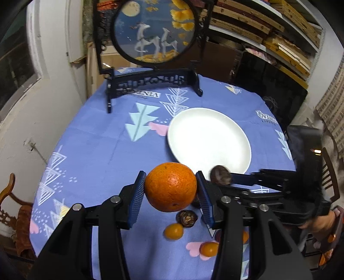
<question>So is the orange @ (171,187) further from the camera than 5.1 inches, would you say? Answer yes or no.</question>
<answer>No</answer>
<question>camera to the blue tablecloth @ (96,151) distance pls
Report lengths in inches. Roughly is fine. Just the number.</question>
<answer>13</answer>
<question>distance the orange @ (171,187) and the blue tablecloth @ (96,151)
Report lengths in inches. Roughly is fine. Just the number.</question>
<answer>12</answer>
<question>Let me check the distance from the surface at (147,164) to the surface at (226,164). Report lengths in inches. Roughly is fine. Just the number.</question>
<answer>8</answer>
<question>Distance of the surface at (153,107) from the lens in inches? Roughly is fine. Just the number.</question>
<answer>18</answer>
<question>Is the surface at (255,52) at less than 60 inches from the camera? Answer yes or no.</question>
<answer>Yes</answer>
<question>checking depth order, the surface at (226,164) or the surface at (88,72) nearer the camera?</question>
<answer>surface at (226,164)</answer>
